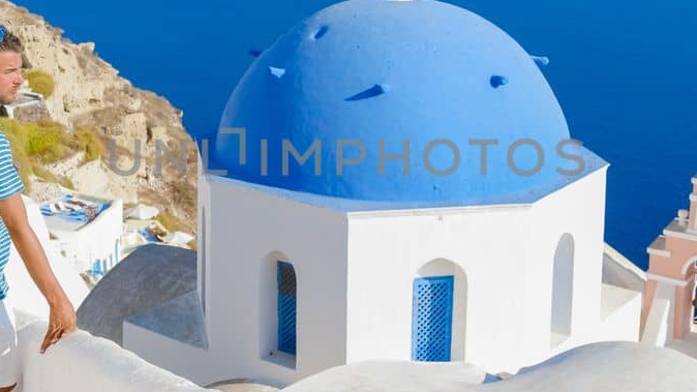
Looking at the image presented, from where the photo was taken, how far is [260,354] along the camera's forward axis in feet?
28.5

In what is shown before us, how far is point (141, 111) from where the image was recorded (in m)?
34.3

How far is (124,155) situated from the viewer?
103 ft

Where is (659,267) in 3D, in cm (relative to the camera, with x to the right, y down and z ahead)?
(326, 74, 1208)

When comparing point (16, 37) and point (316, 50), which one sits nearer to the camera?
point (16, 37)

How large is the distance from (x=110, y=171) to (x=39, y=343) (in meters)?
26.8

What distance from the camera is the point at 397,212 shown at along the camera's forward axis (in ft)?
26.2

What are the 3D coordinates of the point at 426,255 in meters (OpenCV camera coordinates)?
(0.55, 0.42, 8.09)

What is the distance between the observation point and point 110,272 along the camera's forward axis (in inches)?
410

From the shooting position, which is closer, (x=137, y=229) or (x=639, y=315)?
(x=639, y=315)

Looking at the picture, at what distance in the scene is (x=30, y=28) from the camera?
1354 inches

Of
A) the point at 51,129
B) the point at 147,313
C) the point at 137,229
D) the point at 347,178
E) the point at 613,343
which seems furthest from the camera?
the point at 51,129

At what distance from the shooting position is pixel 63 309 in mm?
3157

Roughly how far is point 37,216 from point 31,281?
27cm

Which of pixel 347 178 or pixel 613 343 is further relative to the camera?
pixel 347 178

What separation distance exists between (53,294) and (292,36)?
232 inches

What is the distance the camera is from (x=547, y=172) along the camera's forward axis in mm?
8537

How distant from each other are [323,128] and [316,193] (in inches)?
18.4

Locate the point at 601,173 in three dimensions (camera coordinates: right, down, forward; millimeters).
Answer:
(1983, -181, 9008)

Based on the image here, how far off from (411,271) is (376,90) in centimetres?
130

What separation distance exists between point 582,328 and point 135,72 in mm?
40514

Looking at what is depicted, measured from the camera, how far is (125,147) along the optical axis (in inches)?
1254

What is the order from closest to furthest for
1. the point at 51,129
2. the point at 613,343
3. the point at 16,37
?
the point at 16,37
the point at 613,343
the point at 51,129
